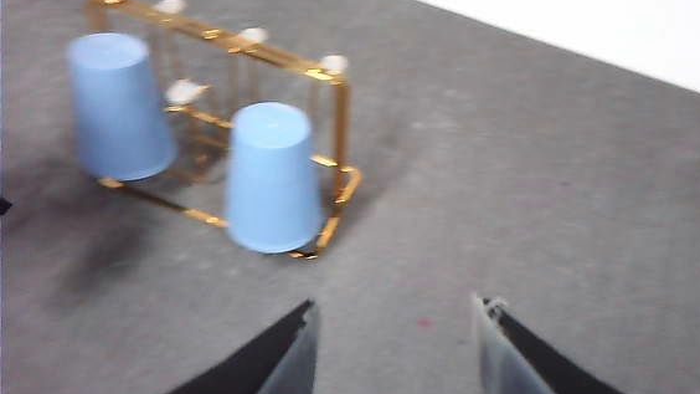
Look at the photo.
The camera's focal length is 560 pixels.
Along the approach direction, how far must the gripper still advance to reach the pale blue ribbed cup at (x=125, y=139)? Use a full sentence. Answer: The pale blue ribbed cup at (x=125, y=139) lies ahead of the gripper tips, along the gripper axis, by 350 millimetres.
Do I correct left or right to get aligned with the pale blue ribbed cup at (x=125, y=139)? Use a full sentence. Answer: The pale blue ribbed cup at (x=125, y=139) lies to the gripper's left.
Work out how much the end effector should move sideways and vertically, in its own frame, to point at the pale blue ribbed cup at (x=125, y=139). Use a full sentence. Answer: The in-plane displacement from the gripper axis to the pale blue ribbed cup at (x=125, y=139) amounts to 233 millimetres left and 45 millimetres down.
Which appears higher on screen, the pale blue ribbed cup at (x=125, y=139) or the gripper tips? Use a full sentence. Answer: In the picture, the pale blue ribbed cup at (x=125, y=139) appears higher than the gripper tips.
